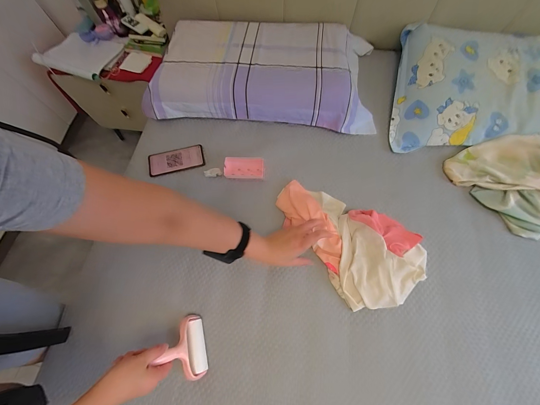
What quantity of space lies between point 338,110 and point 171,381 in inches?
31.21

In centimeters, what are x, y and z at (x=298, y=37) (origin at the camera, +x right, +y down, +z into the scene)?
(9.5, -54.5, 78.0)

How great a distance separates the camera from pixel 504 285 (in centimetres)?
55.4

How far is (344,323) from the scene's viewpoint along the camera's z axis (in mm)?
533

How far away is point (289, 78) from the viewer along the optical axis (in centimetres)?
68.3

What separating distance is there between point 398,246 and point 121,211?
561 millimetres

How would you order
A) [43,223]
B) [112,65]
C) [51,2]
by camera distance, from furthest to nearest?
[51,2]
[112,65]
[43,223]

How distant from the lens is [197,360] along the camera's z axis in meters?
0.491

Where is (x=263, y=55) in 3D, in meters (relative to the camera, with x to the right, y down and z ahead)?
(-0.018, -0.432, 0.694)

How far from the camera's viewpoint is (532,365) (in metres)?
0.492

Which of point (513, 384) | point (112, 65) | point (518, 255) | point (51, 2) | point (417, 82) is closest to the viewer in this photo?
point (513, 384)

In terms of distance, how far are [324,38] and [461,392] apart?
990 mm

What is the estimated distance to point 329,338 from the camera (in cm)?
52.2

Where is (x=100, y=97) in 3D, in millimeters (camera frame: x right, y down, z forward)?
(-704, -438, 984)

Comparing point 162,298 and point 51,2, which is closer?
point 162,298

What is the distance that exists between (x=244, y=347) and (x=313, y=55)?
782 mm

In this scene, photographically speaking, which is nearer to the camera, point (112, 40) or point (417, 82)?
point (417, 82)

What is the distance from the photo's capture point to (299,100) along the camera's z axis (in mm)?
678

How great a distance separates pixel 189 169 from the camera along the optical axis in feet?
2.233

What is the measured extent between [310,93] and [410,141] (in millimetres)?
325

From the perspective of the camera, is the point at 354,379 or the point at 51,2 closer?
the point at 354,379

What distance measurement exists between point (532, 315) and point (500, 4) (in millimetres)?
868

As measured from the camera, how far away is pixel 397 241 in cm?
56.2
